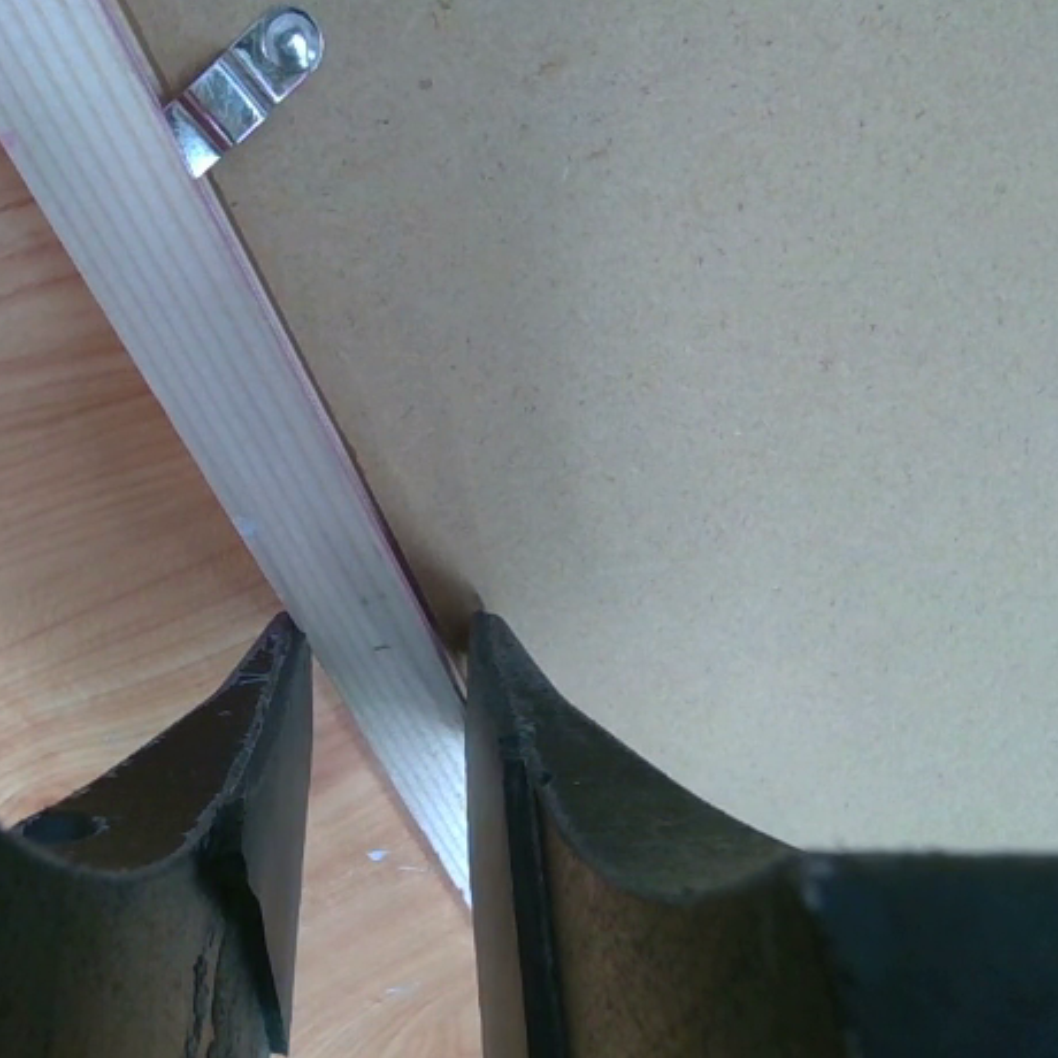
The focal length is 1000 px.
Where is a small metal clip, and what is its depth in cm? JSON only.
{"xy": [256, 72], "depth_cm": 11.0}
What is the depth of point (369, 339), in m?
0.128
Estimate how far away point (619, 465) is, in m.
0.143
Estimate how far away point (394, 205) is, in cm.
12.1
